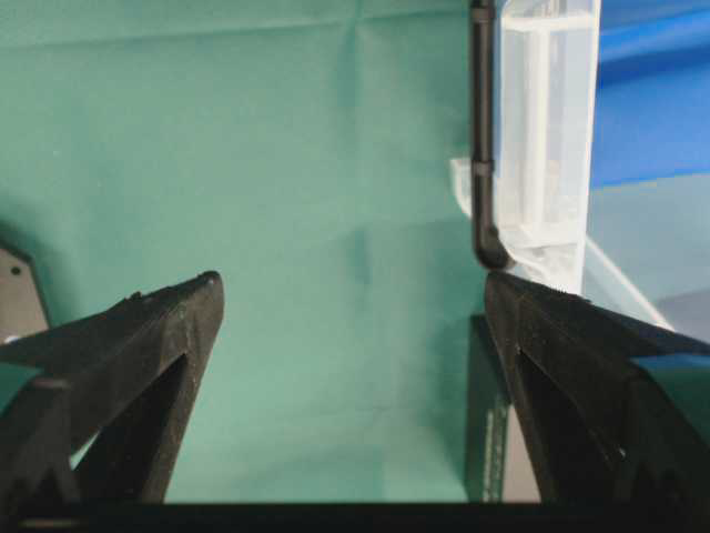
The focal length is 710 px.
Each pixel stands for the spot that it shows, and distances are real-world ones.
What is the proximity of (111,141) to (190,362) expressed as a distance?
0.253m

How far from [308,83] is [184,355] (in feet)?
0.808

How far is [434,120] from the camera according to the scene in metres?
0.377

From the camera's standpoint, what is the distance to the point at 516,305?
14.0cm

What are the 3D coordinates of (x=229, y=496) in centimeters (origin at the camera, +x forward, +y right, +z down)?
(47.9, -7.8, 16.0)

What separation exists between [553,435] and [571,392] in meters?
0.022

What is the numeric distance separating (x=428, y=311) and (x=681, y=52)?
0.646 ft

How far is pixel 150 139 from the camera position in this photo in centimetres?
36.8

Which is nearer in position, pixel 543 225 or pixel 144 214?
pixel 543 225

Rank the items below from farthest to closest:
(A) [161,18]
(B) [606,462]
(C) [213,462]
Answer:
(C) [213,462] → (A) [161,18] → (B) [606,462]

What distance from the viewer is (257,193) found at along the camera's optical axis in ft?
1.266

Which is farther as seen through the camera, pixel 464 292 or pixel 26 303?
pixel 464 292

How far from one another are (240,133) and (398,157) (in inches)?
3.38

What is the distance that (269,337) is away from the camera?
42.7 cm

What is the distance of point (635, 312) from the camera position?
0.284 m

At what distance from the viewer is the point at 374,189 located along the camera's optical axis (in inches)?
15.38

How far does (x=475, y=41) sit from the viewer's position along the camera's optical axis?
270 mm

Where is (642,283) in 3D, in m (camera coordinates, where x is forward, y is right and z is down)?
(0.438, 0.186, 0.014)

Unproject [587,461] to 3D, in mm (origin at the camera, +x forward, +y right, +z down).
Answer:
(127, 44, 36)

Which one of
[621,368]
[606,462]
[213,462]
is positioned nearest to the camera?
[621,368]

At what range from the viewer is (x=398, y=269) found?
41.4 centimetres

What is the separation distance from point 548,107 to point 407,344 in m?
0.243

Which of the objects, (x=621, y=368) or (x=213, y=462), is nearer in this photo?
(x=621, y=368)
